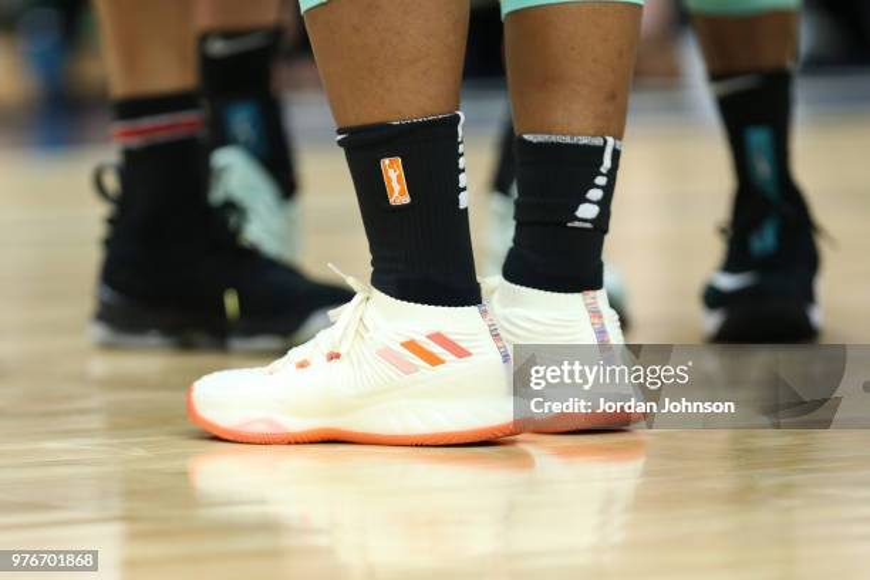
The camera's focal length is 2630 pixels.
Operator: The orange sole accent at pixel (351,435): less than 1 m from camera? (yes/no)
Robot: no
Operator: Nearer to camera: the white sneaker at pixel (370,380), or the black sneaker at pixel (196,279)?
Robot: the white sneaker
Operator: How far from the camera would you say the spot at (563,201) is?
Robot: 234.2 cm
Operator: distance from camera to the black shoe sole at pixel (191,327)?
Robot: 297.4 cm
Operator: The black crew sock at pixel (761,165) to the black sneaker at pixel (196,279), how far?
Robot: 64.3 cm
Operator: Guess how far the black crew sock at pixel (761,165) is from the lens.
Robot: 291.1 cm
